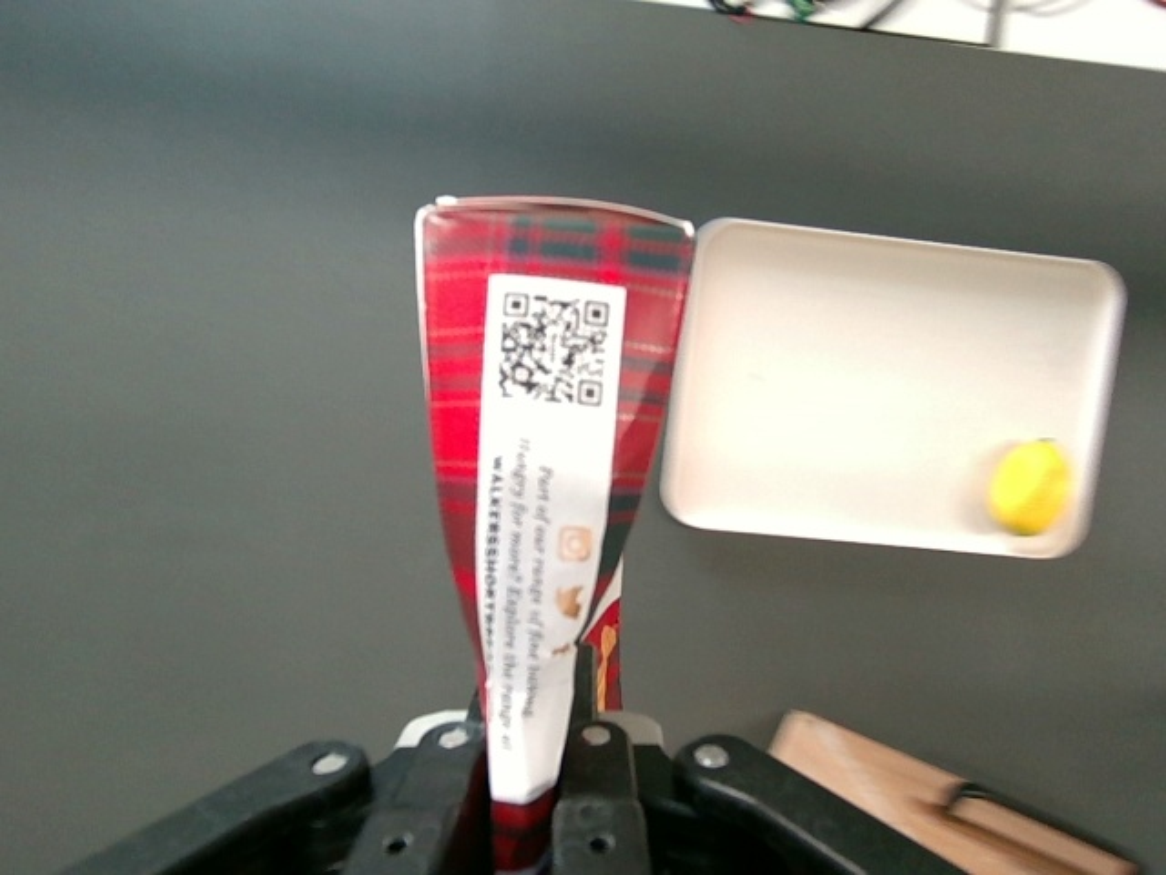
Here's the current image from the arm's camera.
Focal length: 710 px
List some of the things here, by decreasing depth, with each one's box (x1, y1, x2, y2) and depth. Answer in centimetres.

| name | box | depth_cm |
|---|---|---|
| white rectangular tray | [661, 219, 1124, 558] | 62.5 |
| yellow lemon | [987, 439, 1071, 536] | 61.3 |

